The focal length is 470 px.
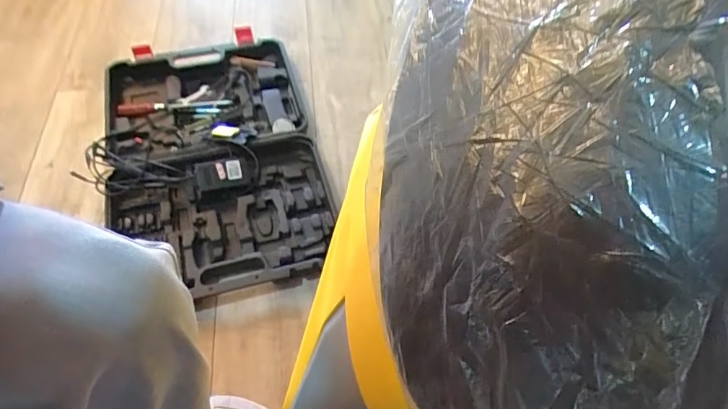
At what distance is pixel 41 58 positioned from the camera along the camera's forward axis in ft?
3.694

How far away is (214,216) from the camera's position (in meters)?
0.888

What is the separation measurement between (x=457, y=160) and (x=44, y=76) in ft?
4.093

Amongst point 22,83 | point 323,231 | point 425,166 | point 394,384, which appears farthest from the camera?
point 22,83

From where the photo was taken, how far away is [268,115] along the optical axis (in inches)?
40.26

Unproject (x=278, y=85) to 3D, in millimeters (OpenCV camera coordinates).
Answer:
(-179, -251, 1014)

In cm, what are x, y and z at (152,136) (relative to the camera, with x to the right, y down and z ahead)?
(-43.2, -13.8, 98.3)

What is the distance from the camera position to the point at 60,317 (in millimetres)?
273

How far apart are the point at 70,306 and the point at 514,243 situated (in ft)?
0.875

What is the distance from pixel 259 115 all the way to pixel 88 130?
1.137 ft

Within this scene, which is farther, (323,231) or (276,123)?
(276,123)

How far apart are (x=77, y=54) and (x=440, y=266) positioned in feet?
4.087

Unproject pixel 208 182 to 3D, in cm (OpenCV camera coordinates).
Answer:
(-29.4, -4.0, 90.4)

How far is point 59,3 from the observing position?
1.217 meters

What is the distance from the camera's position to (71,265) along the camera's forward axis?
0.289 metres

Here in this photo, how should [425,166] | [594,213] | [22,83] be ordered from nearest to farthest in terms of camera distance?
[594,213]
[425,166]
[22,83]

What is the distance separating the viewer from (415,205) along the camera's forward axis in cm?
15.8

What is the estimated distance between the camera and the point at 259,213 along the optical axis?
902 mm

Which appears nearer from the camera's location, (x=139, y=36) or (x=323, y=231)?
(x=323, y=231)

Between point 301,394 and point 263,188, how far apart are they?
0.578 m

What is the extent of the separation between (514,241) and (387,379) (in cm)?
14.7

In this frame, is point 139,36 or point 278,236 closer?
point 278,236

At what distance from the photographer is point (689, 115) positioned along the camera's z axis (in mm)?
101
